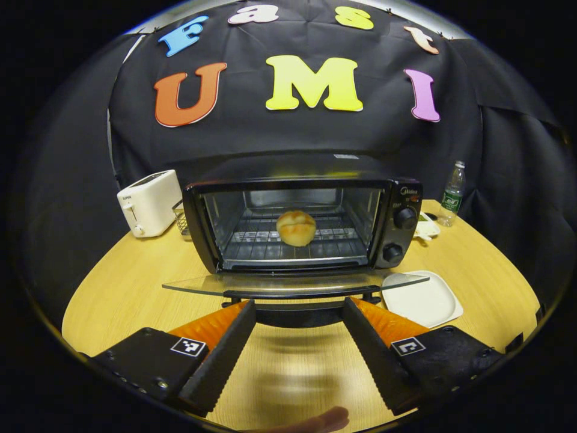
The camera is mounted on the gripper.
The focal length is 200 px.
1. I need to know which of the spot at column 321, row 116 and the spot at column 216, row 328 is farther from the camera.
The spot at column 321, row 116.
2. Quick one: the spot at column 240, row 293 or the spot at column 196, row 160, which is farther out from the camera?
The spot at column 196, row 160.
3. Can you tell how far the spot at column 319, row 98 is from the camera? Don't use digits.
Fifty-one centimetres.
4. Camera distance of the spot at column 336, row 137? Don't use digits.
Fifty-seven centimetres.
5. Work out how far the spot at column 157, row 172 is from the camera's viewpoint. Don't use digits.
Sixty centimetres.
